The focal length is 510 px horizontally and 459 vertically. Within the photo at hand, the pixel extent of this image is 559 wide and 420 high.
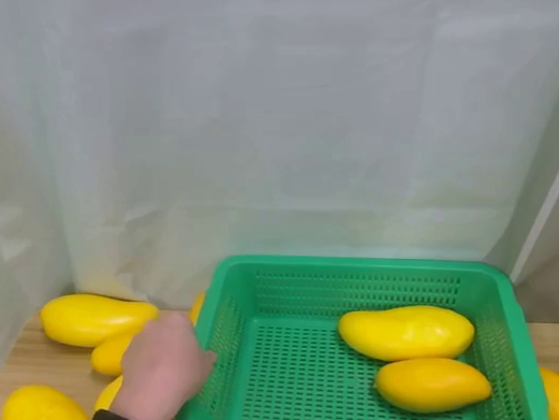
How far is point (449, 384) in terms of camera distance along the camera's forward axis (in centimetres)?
53.3

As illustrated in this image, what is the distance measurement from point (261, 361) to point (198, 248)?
0.179 meters

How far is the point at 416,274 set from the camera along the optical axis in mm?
616

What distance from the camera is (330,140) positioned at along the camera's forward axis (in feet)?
1.690

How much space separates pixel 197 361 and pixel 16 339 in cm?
38.5

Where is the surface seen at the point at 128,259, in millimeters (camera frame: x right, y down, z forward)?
(-193, 70, 632)

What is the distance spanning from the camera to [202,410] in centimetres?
49.0

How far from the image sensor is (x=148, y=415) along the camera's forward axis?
379 millimetres

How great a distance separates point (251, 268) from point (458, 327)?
0.853ft

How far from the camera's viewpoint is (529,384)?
48.0cm

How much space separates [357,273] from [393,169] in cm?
15.9

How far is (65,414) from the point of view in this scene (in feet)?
1.700

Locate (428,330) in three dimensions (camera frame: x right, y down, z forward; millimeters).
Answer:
(174, 156, 586)

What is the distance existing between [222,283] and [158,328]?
16.4cm

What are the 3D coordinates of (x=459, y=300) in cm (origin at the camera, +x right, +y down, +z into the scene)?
(22.3, 12.5, 62.9)

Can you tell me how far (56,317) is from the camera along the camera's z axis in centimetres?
63.7

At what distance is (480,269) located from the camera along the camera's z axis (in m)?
0.598

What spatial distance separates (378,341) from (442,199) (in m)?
0.192
